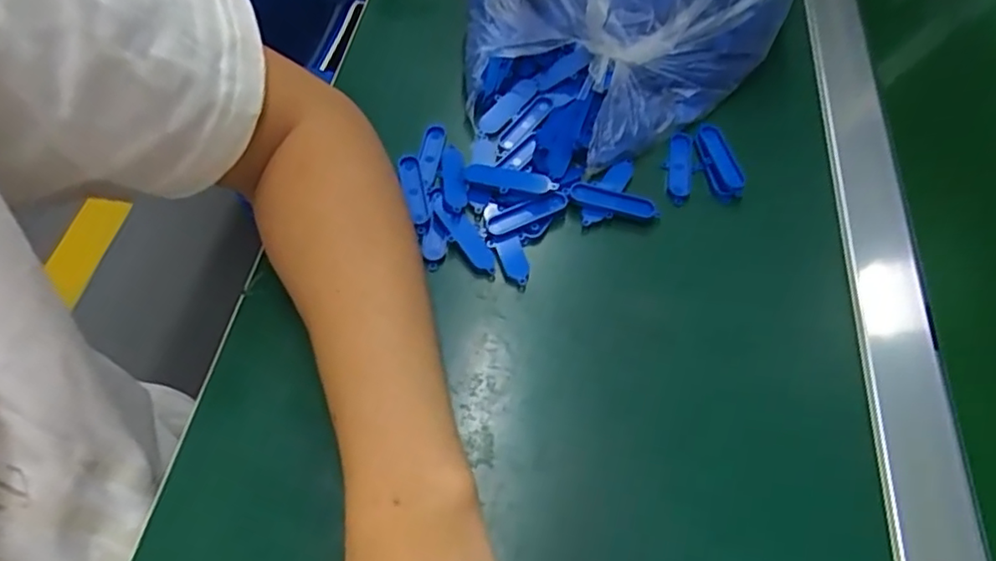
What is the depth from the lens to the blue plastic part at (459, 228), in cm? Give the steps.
Opposite edges: (434, 193), (494, 272)
Physical span across the view ≈ 5.9 cm
Span in pixels = √((494 − 434)² + (272 − 193)²) = 99 px
Focal length ≈ 600 px
Distance from the camera = focal length × physical span / span in pixels = 600 × 5.9 / 99 = 35.8 cm
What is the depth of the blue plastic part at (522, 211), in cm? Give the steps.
Opposite edges: (487, 229), (566, 196)
Physical span across the view ≈ 5.1 cm
Span in pixels = √((566 − 487)² + (229 − 196)²) = 86 px
Distance from the camera = focal length × physical span / span in pixels = 600 × 5.1 / 86 = 35.6 cm
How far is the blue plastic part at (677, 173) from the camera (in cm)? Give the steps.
Opposite edges: (679, 132), (679, 204)
Physical span across the view ≈ 4.7 cm
Span in pixels = 204 − 132 = 72 px
Distance from the camera = focal length × physical span / span in pixels = 600 × 4.7 / 72 = 39.2 cm
